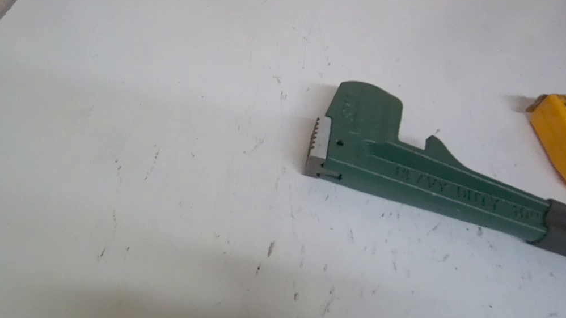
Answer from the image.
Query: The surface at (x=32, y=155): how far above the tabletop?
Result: 0.0 cm.
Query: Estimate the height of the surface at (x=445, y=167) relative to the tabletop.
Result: 1.8 cm.
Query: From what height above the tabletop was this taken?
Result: 16.7 cm.
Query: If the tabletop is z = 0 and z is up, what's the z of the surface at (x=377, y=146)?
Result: 2.0 cm.
